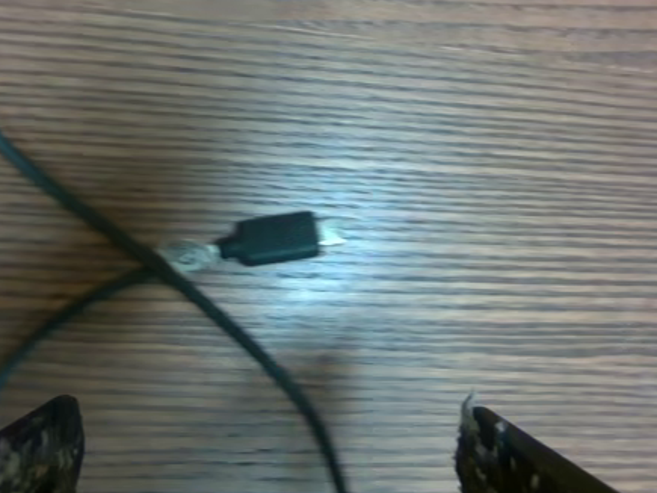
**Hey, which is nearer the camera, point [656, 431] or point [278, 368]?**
point [278, 368]

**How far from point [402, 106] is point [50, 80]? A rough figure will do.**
around 10 cm

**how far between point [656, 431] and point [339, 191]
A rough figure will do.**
around 13 cm

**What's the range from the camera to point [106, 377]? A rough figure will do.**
around 13 cm

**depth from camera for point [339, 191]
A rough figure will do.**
around 14 cm

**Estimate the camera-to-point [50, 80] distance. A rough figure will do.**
around 13 cm

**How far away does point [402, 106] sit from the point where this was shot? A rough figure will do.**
around 15 cm

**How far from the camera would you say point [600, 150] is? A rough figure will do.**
around 16 cm

